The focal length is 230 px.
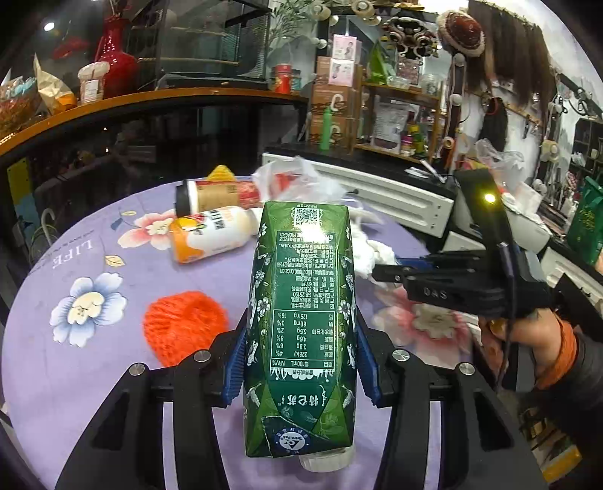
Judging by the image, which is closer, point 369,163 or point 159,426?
point 159,426

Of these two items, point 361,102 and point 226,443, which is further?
point 361,102

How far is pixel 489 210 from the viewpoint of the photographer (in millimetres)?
116

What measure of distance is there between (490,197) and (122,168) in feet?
7.144

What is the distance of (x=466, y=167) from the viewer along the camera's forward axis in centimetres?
64.5

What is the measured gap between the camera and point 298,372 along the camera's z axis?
0.082 metres

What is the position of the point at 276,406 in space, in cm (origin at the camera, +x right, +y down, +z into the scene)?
(-1.0, 6.0, 7.6)

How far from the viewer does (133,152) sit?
153.0cm

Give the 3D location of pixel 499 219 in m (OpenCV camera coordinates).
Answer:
(0.133, -0.023, 0.112)

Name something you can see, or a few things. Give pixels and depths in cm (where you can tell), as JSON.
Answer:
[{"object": "green drink carton", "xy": [302, 320], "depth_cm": 9.0}, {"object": "round purple table", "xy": [94, 271]}]

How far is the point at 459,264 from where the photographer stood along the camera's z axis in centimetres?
18.7

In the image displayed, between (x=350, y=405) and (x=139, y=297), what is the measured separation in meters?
0.262

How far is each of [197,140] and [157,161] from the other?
1.291 ft

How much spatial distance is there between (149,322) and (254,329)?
5.52 inches

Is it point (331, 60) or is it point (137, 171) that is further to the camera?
point (137, 171)

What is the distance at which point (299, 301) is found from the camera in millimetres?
94

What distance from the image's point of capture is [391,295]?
10.64 inches

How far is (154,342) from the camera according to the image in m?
0.155
